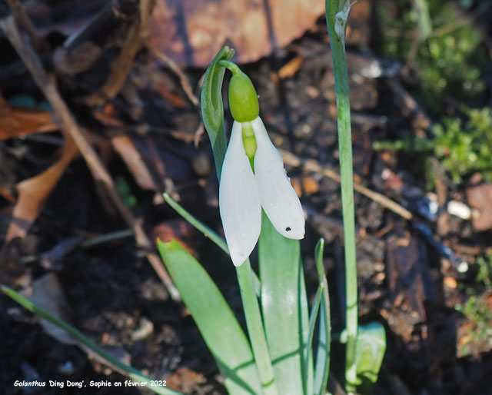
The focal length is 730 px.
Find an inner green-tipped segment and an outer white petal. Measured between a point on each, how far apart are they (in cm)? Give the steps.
Inner green-tipped segment: at (249, 142), depth ≈ 14.5 cm
Outer white petal: at (238, 200), depth ≈ 14.4 cm
Gap across the image ≈ 1.2 cm
Depth gap = 14.5 − 14.4 = 0.1 cm
Distance = √(gap across the image² + depth gap²) = √(1.2² + 0.1²) = 1.2 cm
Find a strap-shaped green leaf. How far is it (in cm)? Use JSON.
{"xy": [213, 319], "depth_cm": 18.5}
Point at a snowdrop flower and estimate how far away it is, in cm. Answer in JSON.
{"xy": [253, 177], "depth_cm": 14.4}
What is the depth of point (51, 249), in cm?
24.2
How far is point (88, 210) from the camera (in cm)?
26.0
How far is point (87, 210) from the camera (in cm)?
25.9
